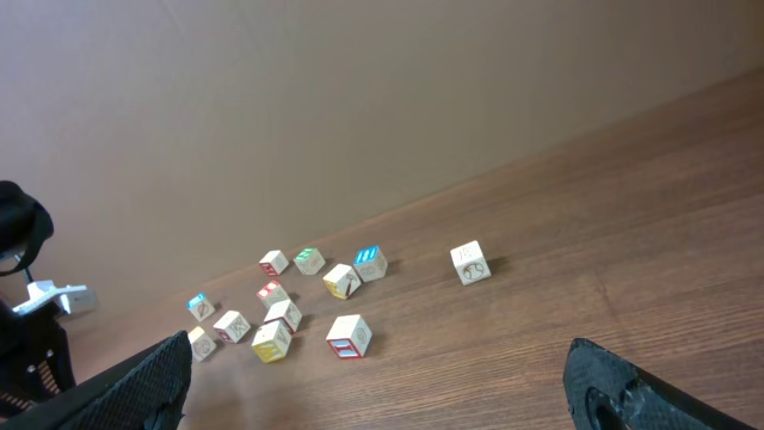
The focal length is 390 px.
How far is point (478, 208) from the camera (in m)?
0.52
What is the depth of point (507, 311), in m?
0.34
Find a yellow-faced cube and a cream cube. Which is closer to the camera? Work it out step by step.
Yellow-faced cube: pixel (271, 341), depth ~ 42.3 cm
Cream cube: pixel (349, 338), depth ~ 36.5 cm
Depths: 36.5 < 42.3
Closer to the camera: cream cube
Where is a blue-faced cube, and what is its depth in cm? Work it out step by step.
Location: (370, 263)
Endpoints: (363, 250), (378, 279)
Apparent size = sqrt((378 - 363)**2 + (279 - 250)**2) = 33 px
True size ~ 4.0 cm
Depth = focal length * true size / apparent size = 390 * 4.0 / 33 = 47.3 cm
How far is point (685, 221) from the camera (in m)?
0.33
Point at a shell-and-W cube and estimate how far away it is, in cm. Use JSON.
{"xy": [308, 260], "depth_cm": 56.9}
